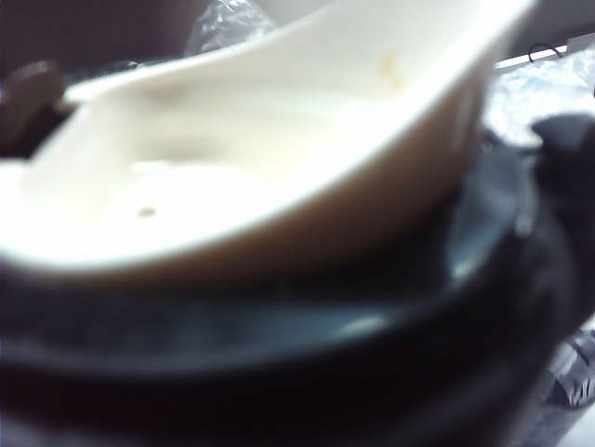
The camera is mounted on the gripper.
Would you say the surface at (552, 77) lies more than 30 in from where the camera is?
no

